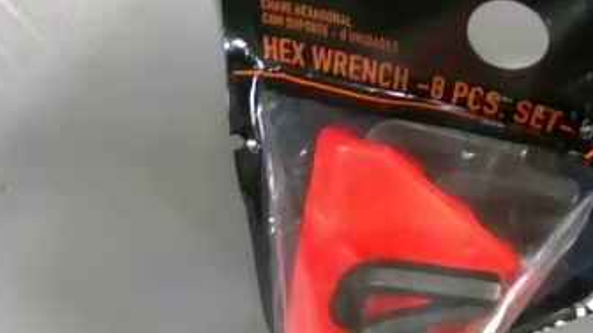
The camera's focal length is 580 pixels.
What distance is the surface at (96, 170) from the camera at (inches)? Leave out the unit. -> 3.7
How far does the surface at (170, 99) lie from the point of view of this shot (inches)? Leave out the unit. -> 3.7
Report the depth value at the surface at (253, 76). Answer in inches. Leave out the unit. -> 3.6
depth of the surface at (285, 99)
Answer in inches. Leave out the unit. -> 3.6
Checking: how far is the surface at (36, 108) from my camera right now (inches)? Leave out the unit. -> 3.6
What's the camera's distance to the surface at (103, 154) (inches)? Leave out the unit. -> 3.7
